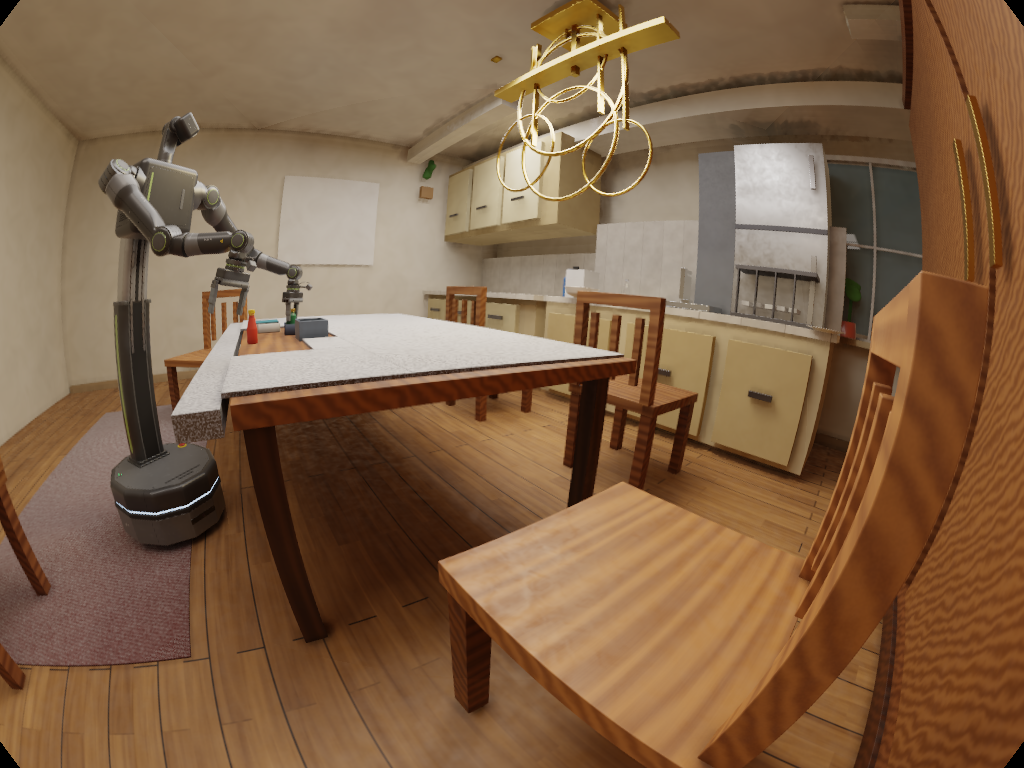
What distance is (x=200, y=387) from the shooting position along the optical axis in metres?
0.632

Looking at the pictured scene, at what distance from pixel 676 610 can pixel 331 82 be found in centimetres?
418.1

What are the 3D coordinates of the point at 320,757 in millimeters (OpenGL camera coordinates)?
(-413, -806, -444)

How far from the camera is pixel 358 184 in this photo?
4020 mm

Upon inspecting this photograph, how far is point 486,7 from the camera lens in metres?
1.611

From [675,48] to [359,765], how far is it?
12.699 feet

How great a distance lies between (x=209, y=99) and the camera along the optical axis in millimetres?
2063

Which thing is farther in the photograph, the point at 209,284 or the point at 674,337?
the point at 209,284

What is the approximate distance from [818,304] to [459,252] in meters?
4.570

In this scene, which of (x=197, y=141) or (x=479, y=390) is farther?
(x=197, y=141)

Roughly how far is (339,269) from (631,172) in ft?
12.031

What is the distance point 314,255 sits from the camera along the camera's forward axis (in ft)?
12.890

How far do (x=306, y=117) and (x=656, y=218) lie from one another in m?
4.055

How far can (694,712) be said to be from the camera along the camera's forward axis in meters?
0.286

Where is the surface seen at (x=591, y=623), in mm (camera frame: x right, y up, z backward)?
(114, -342, -454)

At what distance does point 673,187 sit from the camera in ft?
10.755

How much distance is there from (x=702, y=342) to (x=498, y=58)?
2735 mm

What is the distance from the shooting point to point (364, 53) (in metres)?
2.053

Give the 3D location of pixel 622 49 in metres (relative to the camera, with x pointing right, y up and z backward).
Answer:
(0.606, 1.834, -1.423)

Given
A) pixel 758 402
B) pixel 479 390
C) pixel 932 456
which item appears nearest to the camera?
pixel 932 456

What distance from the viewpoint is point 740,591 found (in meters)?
0.487

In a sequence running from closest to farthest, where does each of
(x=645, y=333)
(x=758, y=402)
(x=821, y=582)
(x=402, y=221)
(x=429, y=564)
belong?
(x=821, y=582) → (x=429, y=564) → (x=758, y=402) → (x=645, y=333) → (x=402, y=221)
